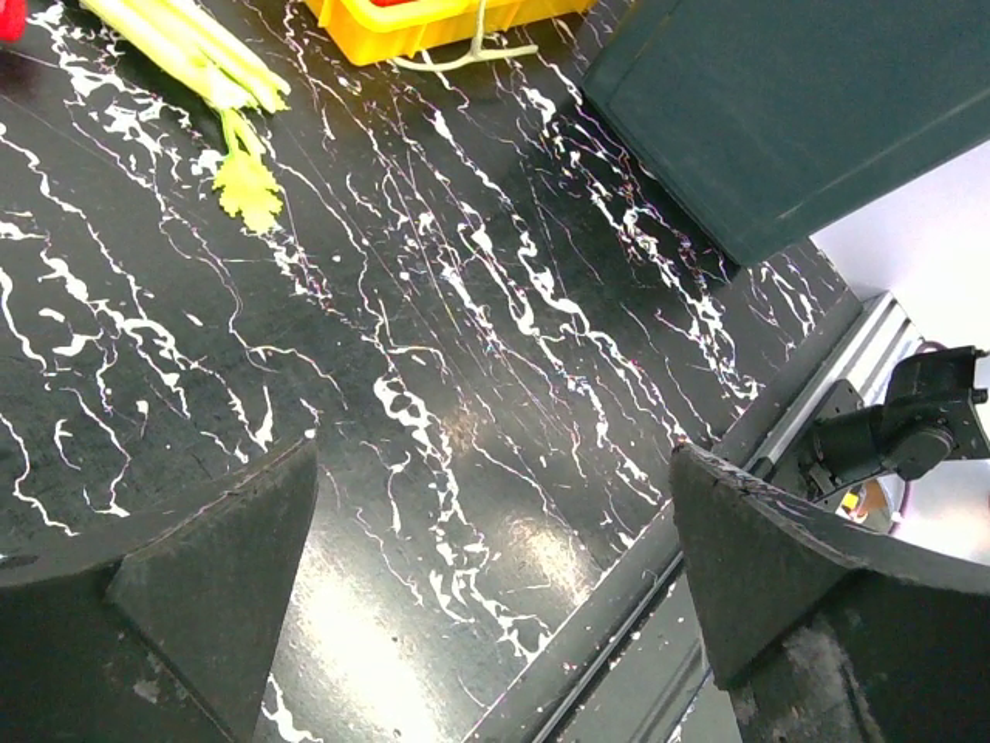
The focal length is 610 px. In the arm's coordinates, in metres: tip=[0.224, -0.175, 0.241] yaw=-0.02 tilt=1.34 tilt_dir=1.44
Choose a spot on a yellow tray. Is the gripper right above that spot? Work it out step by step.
Yellow tray: at (368, 31)
Spot straight below the gripper: (307, 568)
Gap right in the image ≈ -0.021 m (as if seen from straight overhead; perspective puts the point's pixel right of the landing spot)
Gap up in the image ≈ 0.377 m
Image right, in the arm's axes = (cos(yaw), sin(yaw)) = (cos(-0.02), sin(-0.02)) = (1.000, -0.020)
Image up, in the arm's axes = (-sin(yaw), cos(yaw)) = (0.020, 1.000)
Move = gap right × image right + gap up × image up = -0.021 × (1.000, -0.020) + 0.377 × (0.020, 1.000) = (-0.013, 0.377) m
Goal = tip + move = (0.224, -0.175) + (-0.013, 0.377) = (0.211, 0.202) m
Length of the move = √((-0.013)² + 0.377²) = 0.377 m
Lined up (within 0.02 m)? 0.377 ≥ 0.02, so no
